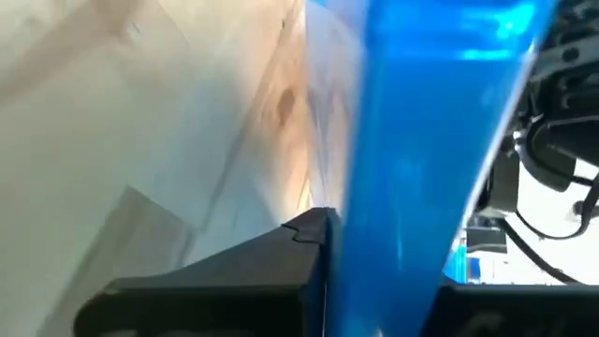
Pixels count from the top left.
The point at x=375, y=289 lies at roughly 5.5 cm from the camera.
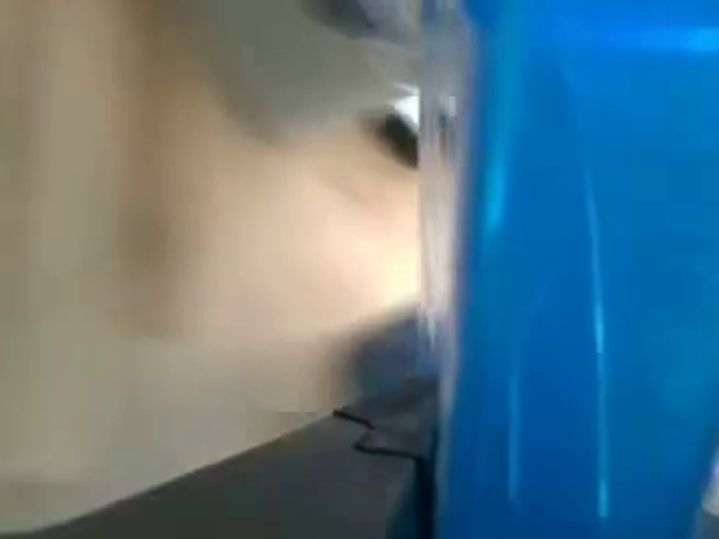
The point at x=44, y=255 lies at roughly 22.0 cm from the camera.
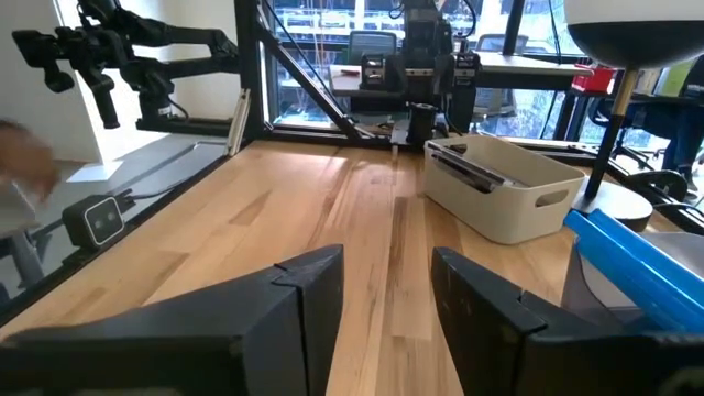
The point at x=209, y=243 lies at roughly 41.5 cm from the camera.
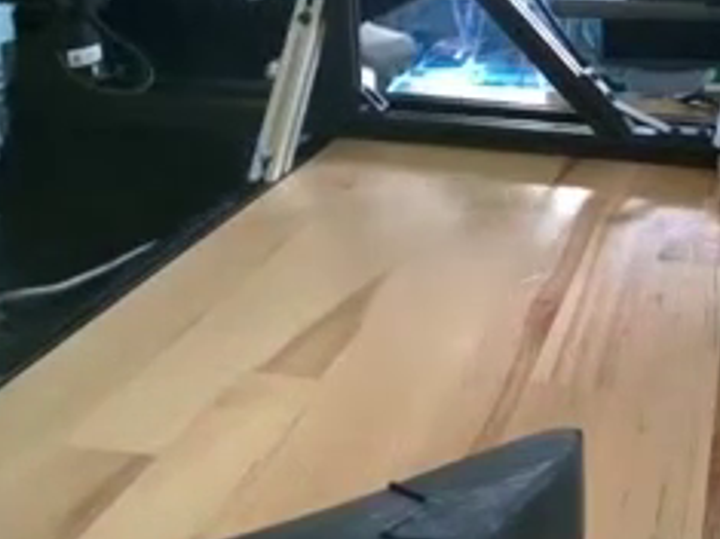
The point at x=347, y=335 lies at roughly 51.2 cm from the camera.
